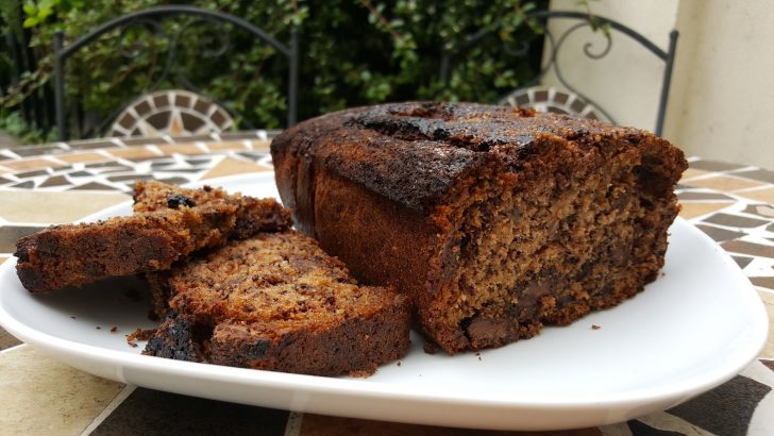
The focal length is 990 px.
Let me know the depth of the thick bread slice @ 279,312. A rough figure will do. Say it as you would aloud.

fifteen inches

